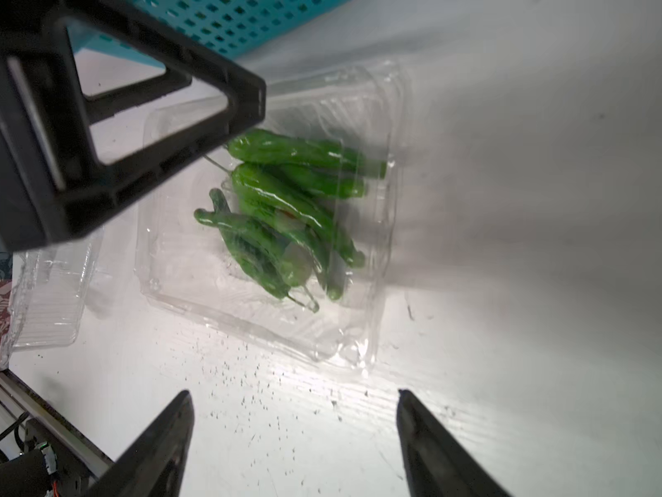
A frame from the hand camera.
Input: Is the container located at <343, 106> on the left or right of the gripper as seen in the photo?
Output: right
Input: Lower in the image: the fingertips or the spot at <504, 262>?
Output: the fingertips
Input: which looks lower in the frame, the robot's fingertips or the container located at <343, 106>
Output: the robot's fingertips
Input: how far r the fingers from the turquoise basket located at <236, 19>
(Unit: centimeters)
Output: about 22.1 cm
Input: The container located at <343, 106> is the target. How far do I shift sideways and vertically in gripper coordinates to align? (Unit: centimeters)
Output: 3.1 cm right, 8.3 cm up
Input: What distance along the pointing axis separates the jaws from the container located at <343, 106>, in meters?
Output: about 0.145 m
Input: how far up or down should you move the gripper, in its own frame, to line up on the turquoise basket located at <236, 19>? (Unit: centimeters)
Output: 13.2 cm up
